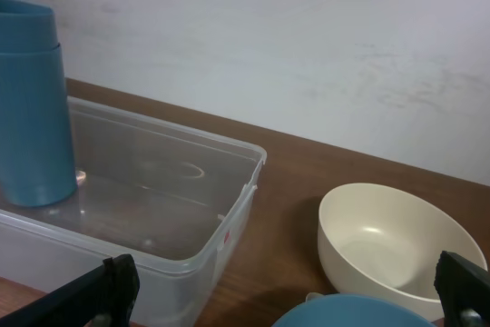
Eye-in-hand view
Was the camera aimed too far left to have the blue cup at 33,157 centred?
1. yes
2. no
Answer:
2.
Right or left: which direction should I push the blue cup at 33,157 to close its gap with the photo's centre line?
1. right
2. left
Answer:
1.
